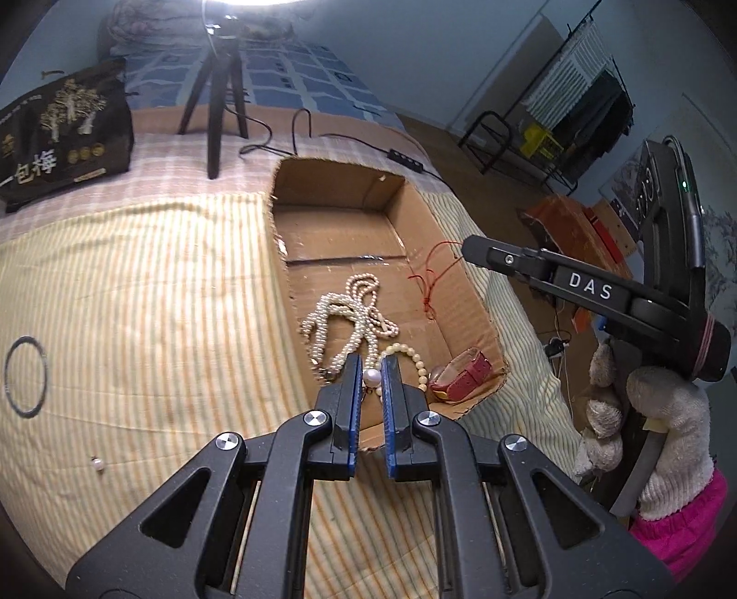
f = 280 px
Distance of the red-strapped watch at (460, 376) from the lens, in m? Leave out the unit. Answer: 0.21
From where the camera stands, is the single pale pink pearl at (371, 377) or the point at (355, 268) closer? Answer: single pale pink pearl at (371, 377)
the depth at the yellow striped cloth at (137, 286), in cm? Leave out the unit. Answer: 18
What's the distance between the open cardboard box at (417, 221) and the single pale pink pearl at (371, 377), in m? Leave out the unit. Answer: 0.19
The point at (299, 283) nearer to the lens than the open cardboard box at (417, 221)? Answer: yes
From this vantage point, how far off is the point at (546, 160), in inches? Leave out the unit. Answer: 71
